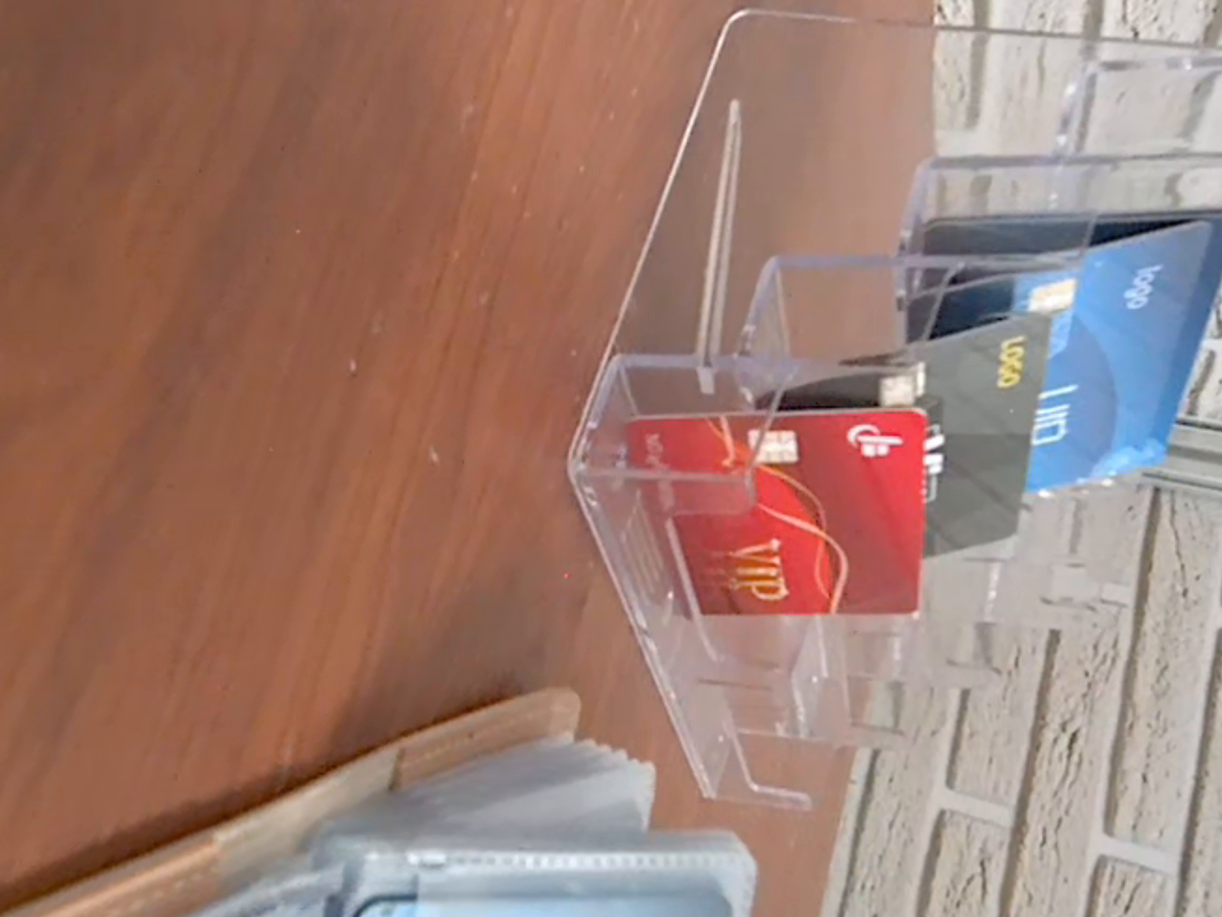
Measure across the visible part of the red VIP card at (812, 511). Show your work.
Real size ≈ 4.9 cm
Edges: (676, 511), (925, 511)
Size in pixels = 925 - 676 = 249 px
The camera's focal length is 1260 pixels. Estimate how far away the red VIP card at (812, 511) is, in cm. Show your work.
Distance = focal length × real size / size in pixels = 1260 × 4.9 / 249 = 24.8 cm
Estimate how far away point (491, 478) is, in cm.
18.9
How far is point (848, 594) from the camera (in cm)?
28.0
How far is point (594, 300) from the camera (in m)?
0.218
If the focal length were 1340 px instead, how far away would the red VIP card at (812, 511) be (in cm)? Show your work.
Distance = focal length × real size / size in pixels = 1340 × 4.9 / 249 = 26.4 cm
